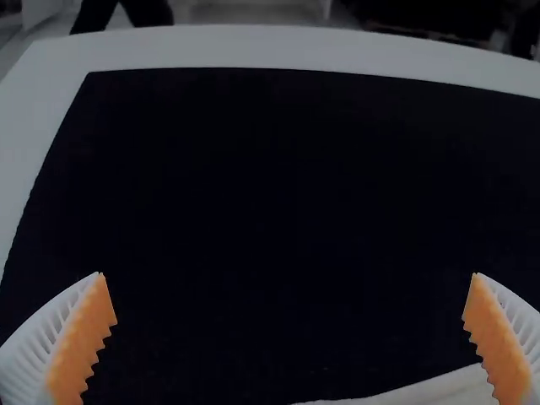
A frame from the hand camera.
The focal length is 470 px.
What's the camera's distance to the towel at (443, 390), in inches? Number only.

14.4

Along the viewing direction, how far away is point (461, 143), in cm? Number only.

67.4

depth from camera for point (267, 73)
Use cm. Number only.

75.3

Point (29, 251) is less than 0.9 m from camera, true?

yes

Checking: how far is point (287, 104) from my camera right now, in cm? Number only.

68.4

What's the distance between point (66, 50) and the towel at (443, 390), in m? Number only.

0.890

